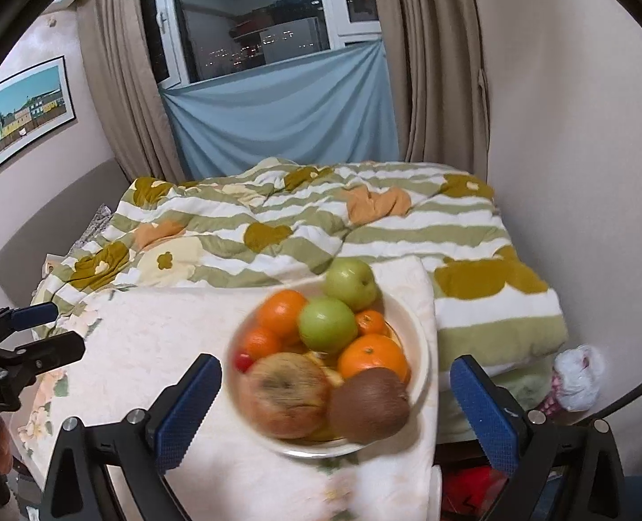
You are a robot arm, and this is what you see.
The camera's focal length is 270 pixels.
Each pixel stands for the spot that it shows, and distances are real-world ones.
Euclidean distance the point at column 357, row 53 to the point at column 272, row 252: 114.0 centimetres
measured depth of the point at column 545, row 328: 32.6 centimetres
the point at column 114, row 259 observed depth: 91.4 centimetres
